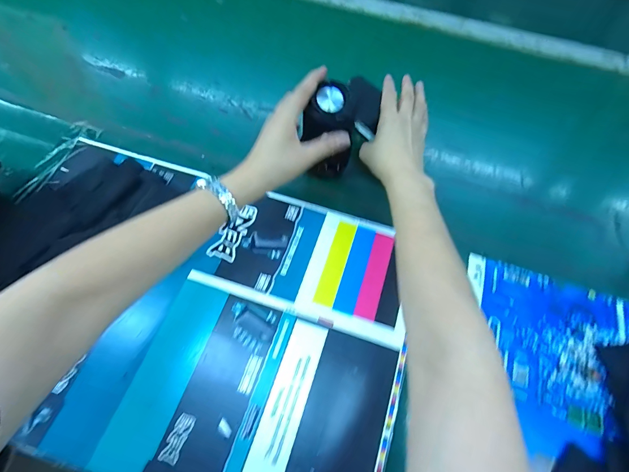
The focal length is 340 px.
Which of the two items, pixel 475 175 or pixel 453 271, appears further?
pixel 475 175

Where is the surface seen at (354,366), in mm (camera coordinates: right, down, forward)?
(47, 153, 401)

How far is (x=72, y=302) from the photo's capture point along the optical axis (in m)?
0.282

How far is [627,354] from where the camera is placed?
0.404 m

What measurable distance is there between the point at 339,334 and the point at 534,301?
25.7cm

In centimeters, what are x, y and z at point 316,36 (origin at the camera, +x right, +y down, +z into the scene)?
(0.4, -42.8, 73.5)

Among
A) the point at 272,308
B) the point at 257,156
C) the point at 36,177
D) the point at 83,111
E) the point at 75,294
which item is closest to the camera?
the point at 75,294

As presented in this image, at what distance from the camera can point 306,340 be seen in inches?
16.23

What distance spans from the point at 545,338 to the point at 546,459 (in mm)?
130

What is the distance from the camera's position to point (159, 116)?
55.9 cm

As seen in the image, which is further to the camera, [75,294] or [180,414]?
[180,414]

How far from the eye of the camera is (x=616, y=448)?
1.182 feet

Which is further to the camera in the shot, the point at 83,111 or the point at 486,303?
the point at 83,111

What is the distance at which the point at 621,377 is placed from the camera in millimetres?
391

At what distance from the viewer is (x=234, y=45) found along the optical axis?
73.7 centimetres

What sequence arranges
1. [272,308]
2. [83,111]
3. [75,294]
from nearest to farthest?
[75,294] < [272,308] < [83,111]

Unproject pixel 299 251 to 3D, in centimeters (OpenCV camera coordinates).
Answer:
(-2.0, 2.1, 46.2)

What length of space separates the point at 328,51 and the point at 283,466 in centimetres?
74.4

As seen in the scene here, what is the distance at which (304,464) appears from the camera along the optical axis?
0.352 meters

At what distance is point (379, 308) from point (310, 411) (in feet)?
0.473

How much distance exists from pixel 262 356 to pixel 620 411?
402 mm

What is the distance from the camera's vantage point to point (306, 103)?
0.405m

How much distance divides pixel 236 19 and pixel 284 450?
78.7 cm
